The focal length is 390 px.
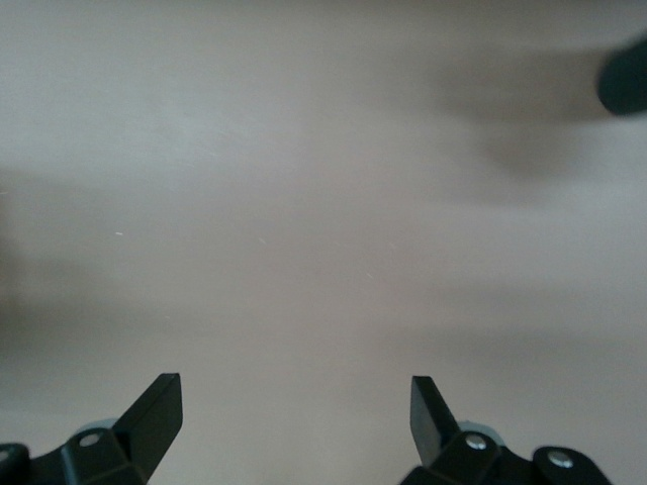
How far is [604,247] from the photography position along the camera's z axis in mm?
556

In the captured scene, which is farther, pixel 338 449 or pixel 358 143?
pixel 338 449

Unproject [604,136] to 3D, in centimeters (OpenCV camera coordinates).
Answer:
(38.4, -14.8, 53.4)

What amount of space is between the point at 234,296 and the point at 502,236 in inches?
16.05

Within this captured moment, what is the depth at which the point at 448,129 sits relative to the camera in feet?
1.789

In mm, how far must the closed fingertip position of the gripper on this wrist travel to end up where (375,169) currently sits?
436

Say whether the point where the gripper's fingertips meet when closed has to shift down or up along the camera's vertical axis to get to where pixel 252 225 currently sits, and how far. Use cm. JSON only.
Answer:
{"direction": "up", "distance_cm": 8.7}

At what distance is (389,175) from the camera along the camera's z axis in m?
0.559

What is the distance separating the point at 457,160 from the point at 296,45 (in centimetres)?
27.6

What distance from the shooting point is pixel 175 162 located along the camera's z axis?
22.60 inches

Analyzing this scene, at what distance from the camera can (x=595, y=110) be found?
1.740ft

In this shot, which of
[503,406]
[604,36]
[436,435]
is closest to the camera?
[436,435]

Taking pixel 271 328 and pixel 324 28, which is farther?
pixel 271 328

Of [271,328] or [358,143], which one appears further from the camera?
[271,328]

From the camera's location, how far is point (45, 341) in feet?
2.060

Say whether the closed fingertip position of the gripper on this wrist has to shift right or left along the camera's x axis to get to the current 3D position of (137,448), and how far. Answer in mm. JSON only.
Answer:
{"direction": "left", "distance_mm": 46}

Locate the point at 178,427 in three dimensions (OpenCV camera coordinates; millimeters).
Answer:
(-58, 72, 152)

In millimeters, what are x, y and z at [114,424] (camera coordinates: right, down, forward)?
(-61, 52, 112)

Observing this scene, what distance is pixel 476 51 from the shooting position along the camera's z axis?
52.8cm

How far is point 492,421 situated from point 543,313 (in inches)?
7.34

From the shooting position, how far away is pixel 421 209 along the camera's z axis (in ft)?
1.848

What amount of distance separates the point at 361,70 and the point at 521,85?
0.220m

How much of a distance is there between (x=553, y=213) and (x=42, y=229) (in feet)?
2.510

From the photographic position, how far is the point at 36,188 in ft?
1.944

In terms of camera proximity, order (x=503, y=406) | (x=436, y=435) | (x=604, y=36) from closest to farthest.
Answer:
1. (x=436, y=435)
2. (x=604, y=36)
3. (x=503, y=406)

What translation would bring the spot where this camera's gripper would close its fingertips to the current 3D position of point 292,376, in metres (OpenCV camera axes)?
(-0.041, 0.148, 0.448)

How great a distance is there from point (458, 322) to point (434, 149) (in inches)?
10.17
